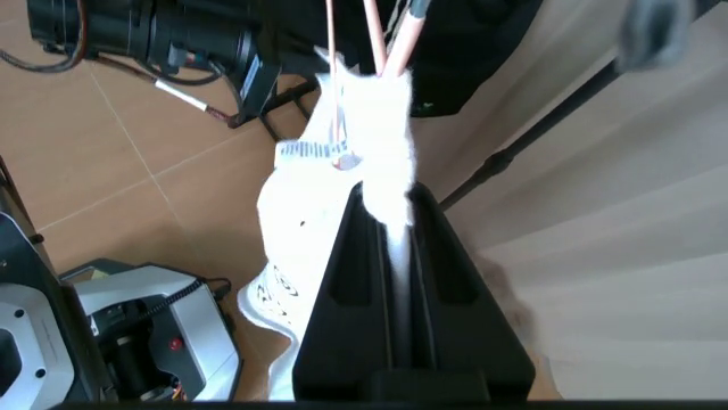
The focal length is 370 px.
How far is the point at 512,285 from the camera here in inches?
46.51

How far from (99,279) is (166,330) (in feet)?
0.74

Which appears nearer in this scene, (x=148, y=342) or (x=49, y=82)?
(x=148, y=342)

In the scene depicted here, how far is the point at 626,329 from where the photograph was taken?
910mm

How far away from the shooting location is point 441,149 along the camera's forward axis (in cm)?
115.1

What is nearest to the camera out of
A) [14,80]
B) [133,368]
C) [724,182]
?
[724,182]

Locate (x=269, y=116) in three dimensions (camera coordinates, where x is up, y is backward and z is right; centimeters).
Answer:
(34.5, -141.0, -36.9)

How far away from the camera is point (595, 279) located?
2.984 ft

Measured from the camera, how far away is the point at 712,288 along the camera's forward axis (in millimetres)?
684

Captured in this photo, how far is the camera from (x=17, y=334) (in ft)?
1.12

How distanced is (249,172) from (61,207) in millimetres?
592

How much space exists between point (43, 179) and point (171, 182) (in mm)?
380

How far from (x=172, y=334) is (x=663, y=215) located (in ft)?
3.66

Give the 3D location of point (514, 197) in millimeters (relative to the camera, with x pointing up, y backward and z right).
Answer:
(23, -1004, 416)

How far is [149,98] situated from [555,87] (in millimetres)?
1322

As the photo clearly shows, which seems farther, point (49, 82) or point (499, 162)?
point (49, 82)

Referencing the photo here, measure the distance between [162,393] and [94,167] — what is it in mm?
782

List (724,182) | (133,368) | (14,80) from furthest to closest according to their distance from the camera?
(14,80) > (133,368) > (724,182)

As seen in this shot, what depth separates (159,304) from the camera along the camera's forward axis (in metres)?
0.91

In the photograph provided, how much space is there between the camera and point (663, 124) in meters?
0.61

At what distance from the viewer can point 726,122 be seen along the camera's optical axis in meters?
0.53

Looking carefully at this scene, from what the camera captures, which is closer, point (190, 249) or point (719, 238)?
point (719, 238)

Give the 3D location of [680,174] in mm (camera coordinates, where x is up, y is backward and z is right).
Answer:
(54, -626, 551)
